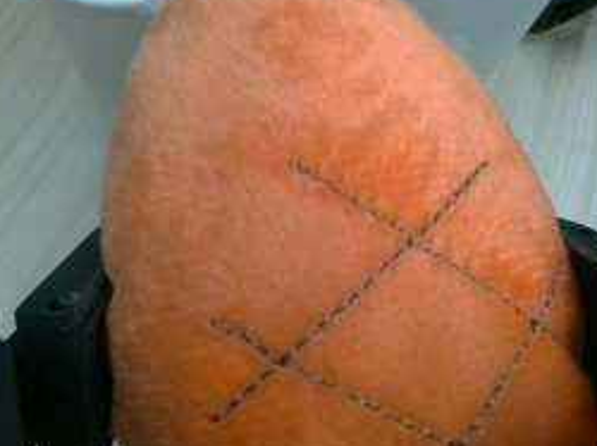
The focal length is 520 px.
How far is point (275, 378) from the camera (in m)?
0.062
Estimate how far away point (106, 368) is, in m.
0.072
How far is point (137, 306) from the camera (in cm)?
6.7
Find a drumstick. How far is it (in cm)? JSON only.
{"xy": [325, 273], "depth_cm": 6.4}
